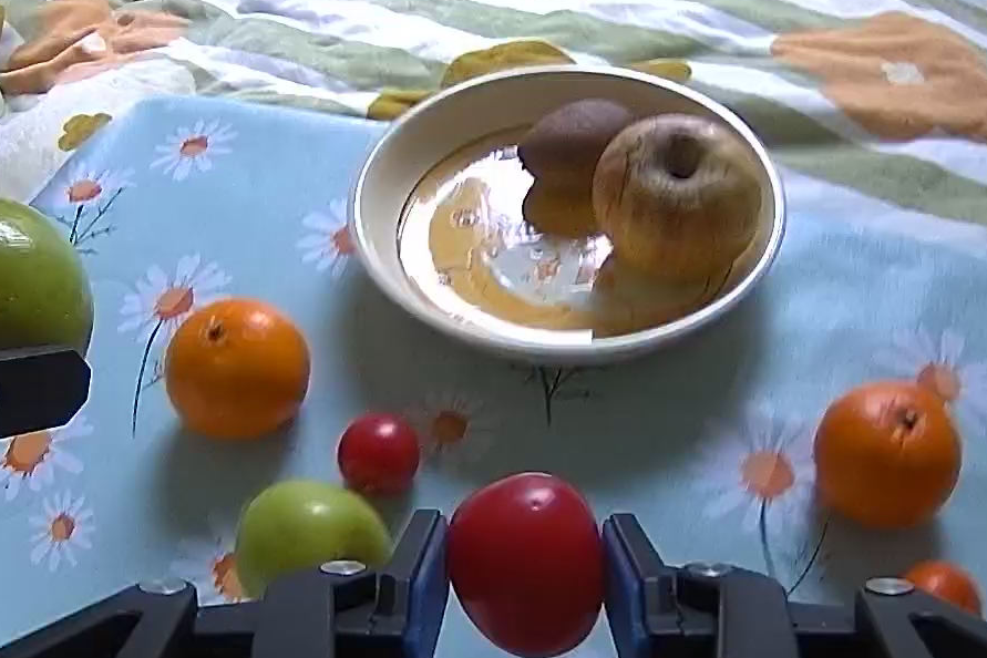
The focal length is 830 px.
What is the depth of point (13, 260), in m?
0.156
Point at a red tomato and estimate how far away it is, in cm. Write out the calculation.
Position in the image: (522, 547)
Edge pixels: (525, 473), (525, 657)
Size in the image = 657 - 473 = 184 px
True size ≈ 3.1 cm
Depth = focal length * true size / size in the image = 830 * 3.1 / 184 = 14.0 cm
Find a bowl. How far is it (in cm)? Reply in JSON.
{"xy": [442, 173], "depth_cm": 42.6}
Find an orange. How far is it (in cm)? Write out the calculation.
Position in the image: (239, 362)
Edge pixels: (237, 298), (237, 439)
Size in the image = 439 - 298 = 141 px
True size ≈ 5.7 cm
Depth = focal length * true size / size in the image = 830 * 5.7 / 141 = 33.6 cm
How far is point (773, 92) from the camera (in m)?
0.749
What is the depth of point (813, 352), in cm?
35.1
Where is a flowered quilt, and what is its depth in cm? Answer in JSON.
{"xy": [953, 82], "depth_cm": 78.2}
